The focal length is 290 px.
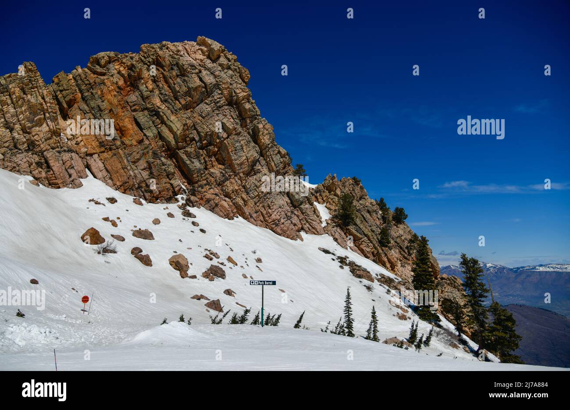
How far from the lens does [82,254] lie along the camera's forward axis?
25000 mm

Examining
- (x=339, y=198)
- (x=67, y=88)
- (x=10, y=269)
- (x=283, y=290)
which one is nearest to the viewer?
(x=10, y=269)

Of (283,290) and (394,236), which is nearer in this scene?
(283,290)

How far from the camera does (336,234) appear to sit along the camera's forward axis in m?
62.5

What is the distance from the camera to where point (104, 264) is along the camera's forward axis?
82.2 feet

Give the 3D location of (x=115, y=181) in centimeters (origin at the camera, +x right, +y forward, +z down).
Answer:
(-2442, 4122, -337)

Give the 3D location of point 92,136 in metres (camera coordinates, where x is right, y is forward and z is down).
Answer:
(-28.26, 42.06, -10.06)

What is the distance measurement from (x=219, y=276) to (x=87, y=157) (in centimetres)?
2731

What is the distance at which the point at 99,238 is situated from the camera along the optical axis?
27.4 meters

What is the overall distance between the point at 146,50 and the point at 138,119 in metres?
14.0

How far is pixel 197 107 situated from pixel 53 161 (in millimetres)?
25047

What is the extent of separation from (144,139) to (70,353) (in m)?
42.8

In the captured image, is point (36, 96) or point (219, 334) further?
point (36, 96)

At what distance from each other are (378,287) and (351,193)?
3376 cm

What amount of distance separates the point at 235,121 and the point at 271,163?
11.0 m

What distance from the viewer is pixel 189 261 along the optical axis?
31734mm

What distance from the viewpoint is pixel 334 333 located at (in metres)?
16.7

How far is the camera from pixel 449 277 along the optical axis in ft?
203

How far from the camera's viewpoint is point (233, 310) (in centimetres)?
2609

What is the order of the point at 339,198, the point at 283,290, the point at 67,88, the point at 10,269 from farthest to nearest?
the point at 339,198 > the point at 67,88 > the point at 283,290 > the point at 10,269

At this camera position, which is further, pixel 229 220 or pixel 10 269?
pixel 229 220

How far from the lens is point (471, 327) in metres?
39.8

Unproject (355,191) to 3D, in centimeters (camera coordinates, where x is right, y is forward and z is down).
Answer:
(1949, 7944, -383)
